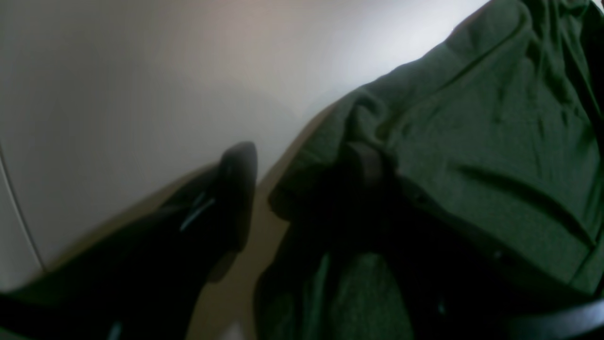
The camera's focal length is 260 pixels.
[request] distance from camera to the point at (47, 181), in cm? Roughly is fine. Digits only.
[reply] 8
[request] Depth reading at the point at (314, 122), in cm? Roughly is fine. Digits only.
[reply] 12
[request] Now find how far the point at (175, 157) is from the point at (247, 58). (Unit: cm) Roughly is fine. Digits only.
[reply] 5
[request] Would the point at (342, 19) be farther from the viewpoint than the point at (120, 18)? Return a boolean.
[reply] True
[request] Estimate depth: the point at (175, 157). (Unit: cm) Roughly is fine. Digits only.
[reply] 10
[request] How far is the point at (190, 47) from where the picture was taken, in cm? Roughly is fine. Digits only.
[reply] 10
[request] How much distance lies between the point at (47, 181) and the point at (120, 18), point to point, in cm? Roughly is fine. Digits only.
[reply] 6
